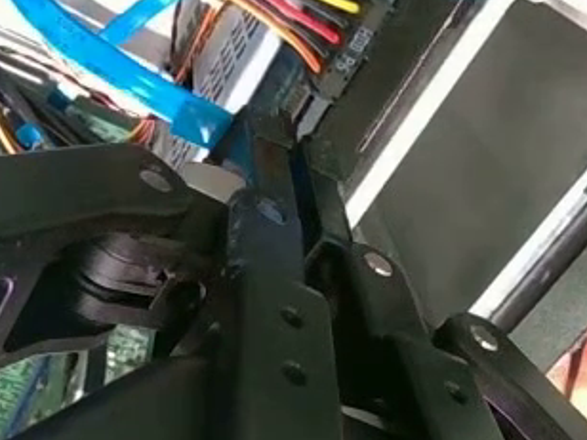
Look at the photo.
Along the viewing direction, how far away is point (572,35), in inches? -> From where the picture was taken, point (572,35) is about 9.1 inches away.
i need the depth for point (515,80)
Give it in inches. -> Point (515,80) appears at a camera distance of 10.0 inches.
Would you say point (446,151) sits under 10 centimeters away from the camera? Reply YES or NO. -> NO
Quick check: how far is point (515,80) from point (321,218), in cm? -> The vector from point (515,80) to point (321,218) has a length of 14.6 centimeters.
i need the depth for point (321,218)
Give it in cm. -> In camera coordinates, point (321,218) has a depth of 13.4 centimeters.
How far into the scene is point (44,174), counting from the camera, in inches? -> Point (44,174) sits 3.8 inches from the camera.
